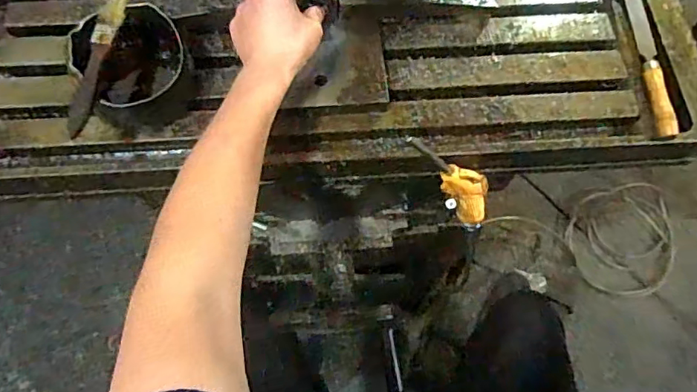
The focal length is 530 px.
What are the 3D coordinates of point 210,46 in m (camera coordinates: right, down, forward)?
(-0.144, -0.157, 0.545)

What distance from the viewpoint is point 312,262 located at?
0.66m

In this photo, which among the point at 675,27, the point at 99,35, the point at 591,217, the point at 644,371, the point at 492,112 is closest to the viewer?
the point at 99,35

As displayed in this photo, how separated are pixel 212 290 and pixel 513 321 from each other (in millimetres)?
939

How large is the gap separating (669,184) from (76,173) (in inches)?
62.58

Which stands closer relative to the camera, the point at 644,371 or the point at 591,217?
the point at 644,371

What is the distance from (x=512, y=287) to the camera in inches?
44.42

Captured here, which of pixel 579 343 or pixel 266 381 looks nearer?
pixel 266 381

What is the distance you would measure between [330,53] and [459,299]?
79.1cm

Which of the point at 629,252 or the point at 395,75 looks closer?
the point at 395,75

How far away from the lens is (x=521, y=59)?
1.799 ft

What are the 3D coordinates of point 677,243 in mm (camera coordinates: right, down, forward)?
(979, 140, 1586)

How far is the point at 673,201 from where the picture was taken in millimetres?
1565

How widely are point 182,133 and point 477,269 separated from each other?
2.816 feet

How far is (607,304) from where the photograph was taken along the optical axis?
1.34 meters

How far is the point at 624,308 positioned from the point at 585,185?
331 millimetres

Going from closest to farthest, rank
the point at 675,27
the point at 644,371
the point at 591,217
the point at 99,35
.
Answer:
the point at 99,35
the point at 675,27
the point at 644,371
the point at 591,217

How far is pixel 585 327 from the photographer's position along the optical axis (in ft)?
4.36

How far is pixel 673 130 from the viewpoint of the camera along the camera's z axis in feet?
1.68

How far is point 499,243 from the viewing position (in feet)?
4.10

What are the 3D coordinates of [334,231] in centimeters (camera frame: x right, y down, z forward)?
(-1.7, 4.2, 65.0)

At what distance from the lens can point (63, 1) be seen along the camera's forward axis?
61.3 cm

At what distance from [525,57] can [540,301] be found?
2.312ft
